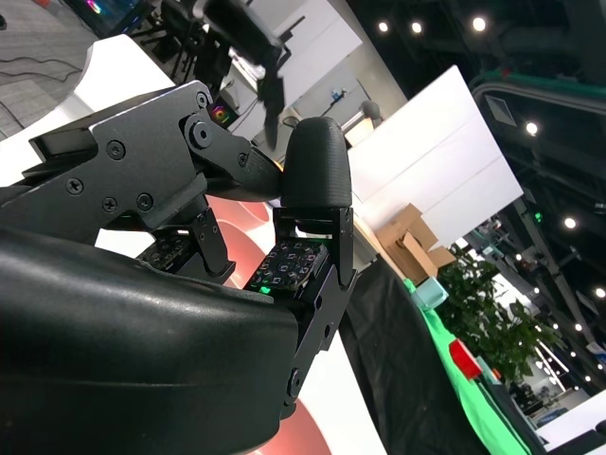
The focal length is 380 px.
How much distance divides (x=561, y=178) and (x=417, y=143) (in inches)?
107.90

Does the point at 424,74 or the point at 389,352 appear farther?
the point at 424,74

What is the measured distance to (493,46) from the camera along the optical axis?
3.956 metres

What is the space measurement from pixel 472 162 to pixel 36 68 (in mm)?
2467

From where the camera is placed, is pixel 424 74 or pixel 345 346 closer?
pixel 345 346

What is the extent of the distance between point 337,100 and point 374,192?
92.41 inches

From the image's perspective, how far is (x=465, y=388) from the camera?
2.785 ft

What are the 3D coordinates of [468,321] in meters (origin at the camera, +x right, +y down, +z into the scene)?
(1.656, 0.937, 3.784)

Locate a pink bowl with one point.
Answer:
(248, 220)

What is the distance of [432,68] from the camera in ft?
15.627

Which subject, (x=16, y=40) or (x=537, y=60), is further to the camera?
(x=537, y=60)

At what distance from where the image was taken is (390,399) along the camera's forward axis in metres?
0.913

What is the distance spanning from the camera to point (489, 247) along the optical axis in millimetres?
4862

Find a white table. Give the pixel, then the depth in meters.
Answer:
[114,71], 0.594 meters

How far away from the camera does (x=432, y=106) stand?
2242 millimetres

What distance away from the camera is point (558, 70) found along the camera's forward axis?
130.87 inches

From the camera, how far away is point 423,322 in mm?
1015

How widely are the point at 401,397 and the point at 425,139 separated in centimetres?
178.5

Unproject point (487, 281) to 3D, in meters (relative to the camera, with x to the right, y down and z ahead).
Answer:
(1.925, 0.543, 3.939)
